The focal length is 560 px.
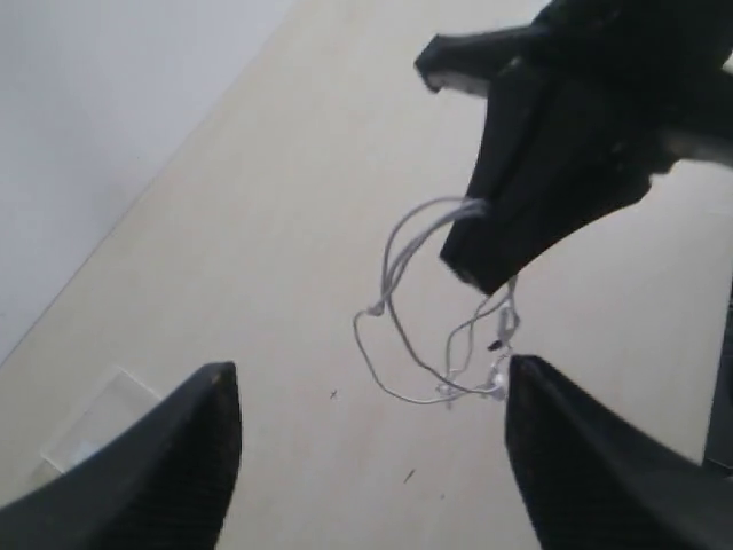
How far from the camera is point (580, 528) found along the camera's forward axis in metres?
0.08

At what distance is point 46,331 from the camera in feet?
2.24

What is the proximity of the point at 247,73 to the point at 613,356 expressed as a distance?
26.43 inches

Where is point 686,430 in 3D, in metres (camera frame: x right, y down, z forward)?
(0.276, 0.155, 0.487)

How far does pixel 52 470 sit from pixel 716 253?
2.318 feet

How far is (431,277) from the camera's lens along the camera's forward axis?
24.42 inches

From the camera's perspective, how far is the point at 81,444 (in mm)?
589

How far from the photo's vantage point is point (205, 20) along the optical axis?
2.561ft

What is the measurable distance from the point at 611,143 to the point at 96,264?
0.70 metres

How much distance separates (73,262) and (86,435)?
0.22 m

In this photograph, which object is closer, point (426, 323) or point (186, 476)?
point (186, 476)

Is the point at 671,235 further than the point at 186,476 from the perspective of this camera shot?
Yes

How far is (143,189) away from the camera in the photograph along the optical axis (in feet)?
2.52

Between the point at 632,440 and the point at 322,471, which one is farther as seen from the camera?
the point at 322,471

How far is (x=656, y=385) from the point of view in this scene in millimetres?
512

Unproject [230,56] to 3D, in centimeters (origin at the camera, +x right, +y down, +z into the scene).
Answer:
(-20.0, -28.8, 84.9)

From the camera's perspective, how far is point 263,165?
0.77 meters
